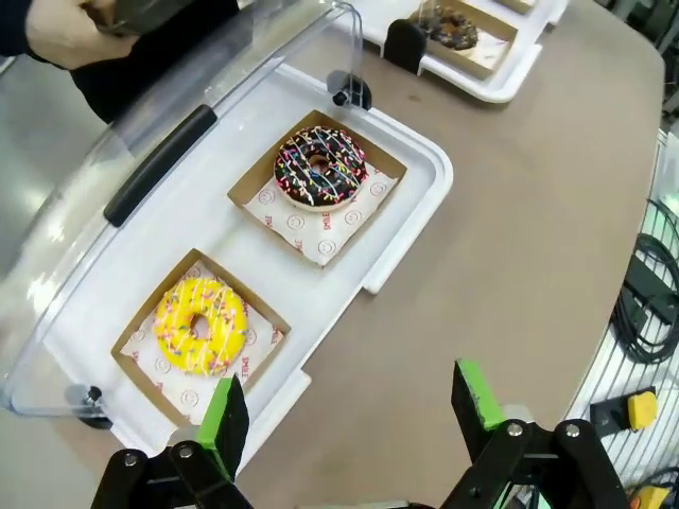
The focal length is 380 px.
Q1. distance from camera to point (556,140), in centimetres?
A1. Close to 44.7 cm.

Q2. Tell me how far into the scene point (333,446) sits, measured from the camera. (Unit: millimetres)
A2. Around 343 mm.

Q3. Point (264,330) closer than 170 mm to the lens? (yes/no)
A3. No

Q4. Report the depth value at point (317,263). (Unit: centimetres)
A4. Close to 36.9 cm.

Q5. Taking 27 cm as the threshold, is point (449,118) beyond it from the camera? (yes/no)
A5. Yes

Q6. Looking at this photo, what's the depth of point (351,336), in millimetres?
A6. Looks like 374 mm.

